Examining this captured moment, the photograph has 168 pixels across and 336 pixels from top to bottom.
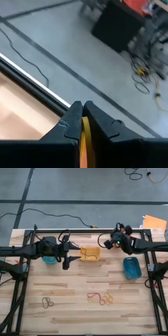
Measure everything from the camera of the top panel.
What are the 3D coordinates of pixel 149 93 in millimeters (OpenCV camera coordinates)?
(908, 126, 2202)

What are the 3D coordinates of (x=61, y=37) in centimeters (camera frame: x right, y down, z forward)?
(-30.8, -64.1, 207.1)

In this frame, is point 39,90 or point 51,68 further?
point 51,68

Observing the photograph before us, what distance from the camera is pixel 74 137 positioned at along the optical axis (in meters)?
0.060

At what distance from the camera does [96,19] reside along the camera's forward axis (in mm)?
2988

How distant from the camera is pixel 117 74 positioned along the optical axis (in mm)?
2147

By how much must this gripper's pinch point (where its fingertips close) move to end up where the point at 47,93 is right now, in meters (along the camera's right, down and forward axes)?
(-0.076, 0.002, 0.202)

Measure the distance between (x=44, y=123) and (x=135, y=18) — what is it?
2.223 m

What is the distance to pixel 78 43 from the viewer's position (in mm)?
2171

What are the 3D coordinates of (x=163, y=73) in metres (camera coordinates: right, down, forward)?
(1.390, -0.194, 2.786)

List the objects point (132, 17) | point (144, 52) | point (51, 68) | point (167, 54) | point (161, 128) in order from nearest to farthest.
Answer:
point (51, 68), point (161, 128), point (132, 17), point (144, 52), point (167, 54)

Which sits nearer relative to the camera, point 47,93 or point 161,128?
point 47,93

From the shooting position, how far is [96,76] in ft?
6.212

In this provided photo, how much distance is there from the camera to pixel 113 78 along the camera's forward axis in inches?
80.24

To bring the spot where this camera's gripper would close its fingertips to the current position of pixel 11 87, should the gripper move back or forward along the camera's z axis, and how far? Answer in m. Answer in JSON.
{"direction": "forward", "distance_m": 0.190}

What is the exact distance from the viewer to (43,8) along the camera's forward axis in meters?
2.352

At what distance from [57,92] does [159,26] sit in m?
2.141

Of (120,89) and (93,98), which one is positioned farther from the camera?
(120,89)

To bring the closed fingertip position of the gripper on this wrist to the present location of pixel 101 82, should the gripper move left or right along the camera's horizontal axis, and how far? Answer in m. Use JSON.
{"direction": "right", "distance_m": 0.212}

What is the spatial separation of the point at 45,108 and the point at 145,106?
6.165 ft

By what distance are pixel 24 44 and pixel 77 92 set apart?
80.4 cm

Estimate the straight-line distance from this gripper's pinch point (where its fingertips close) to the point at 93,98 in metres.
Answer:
1.547

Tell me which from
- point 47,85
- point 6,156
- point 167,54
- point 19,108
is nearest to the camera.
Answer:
point 6,156

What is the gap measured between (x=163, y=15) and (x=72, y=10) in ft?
4.905

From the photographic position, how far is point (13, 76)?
0.304 metres

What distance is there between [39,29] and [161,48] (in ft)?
8.176

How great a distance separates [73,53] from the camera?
1969 mm
